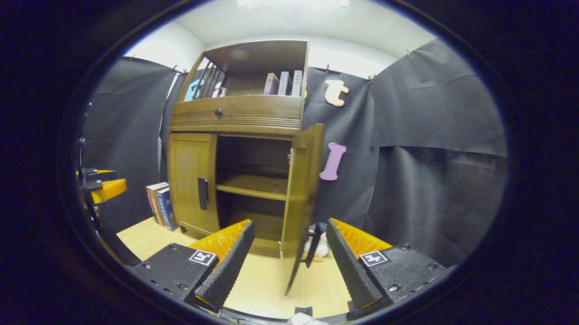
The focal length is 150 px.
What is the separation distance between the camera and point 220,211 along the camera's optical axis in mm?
535

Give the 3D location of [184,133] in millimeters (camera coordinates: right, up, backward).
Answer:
(-416, 145, -441)

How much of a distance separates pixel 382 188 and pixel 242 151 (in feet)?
3.061

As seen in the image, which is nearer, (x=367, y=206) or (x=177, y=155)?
(x=177, y=155)

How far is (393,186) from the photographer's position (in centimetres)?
68.7

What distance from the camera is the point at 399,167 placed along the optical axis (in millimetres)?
635

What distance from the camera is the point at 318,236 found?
0.785ft

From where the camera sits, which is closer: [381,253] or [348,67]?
[381,253]

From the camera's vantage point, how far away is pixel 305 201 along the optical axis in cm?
18.9

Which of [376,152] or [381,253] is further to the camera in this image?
[376,152]

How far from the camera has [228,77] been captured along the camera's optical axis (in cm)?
76.7

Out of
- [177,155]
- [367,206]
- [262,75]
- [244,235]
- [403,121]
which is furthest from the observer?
[367,206]

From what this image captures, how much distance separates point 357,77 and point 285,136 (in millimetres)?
1085

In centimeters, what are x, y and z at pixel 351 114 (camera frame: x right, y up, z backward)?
(45.3, 43.0, -94.5)

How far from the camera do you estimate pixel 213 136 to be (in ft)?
1.450

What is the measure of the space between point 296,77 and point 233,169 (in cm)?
68.4

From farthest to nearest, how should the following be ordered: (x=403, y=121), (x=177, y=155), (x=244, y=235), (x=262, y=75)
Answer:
(x=262, y=75) → (x=403, y=121) → (x=177, y=155) → (x=244, y=235)

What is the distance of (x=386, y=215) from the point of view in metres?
0.681

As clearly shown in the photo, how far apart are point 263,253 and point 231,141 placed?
0.725 metres

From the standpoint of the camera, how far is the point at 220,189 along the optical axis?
19.31 inches

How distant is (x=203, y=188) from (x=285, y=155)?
19.12 inches

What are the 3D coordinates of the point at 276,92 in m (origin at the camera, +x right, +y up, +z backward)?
(-0.079, 0.455, -0.697)

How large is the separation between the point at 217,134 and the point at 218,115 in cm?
7.8
